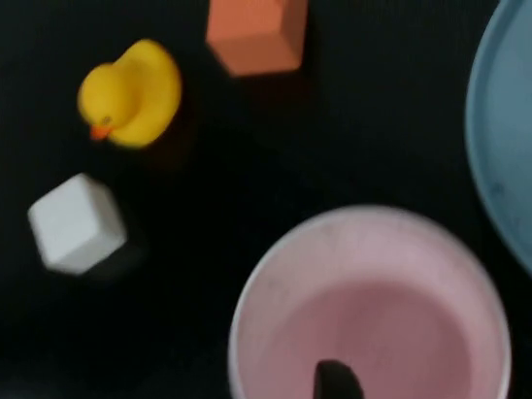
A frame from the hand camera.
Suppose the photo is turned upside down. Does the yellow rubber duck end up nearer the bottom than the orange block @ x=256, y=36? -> No.
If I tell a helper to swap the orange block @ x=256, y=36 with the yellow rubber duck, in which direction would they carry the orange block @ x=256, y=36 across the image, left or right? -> Left.
